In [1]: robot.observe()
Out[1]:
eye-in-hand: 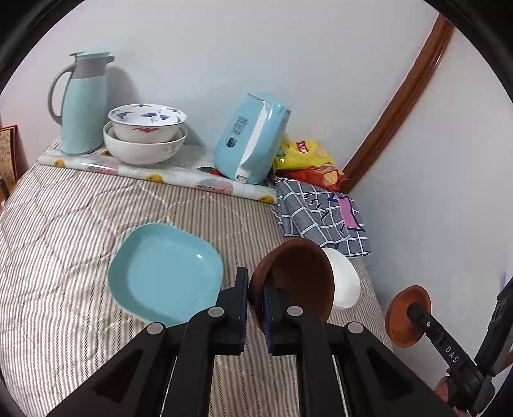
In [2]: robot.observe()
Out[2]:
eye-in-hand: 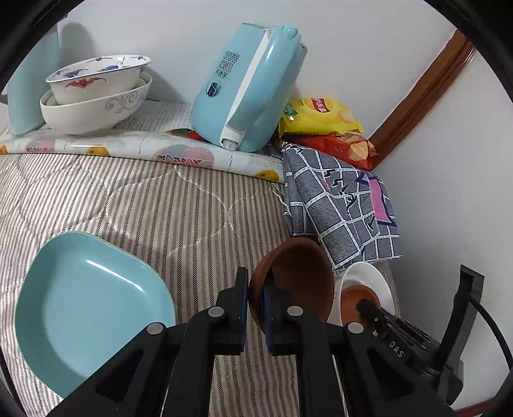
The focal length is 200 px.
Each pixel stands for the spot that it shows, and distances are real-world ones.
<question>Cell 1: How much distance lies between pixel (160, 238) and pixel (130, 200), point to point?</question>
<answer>Looks like 4.5 in.</answer>
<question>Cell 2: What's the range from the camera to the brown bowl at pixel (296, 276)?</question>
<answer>Its depth is about 5.4 in.</answer>
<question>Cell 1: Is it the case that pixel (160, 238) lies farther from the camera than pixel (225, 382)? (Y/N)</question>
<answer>Y</answer>
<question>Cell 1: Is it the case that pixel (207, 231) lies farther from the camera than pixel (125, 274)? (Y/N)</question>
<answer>Y</answer>
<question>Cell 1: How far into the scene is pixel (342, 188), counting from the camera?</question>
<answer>The camera is 28.2 in from pixel (342, 188).</answer>
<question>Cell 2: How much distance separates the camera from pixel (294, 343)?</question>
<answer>Somewhere near 2.5 in.</answer>
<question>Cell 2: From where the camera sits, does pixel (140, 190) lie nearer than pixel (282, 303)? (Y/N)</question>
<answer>N</answer>
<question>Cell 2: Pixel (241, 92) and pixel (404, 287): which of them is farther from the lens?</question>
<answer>Pixel (404, 287), I'd say.</answer>
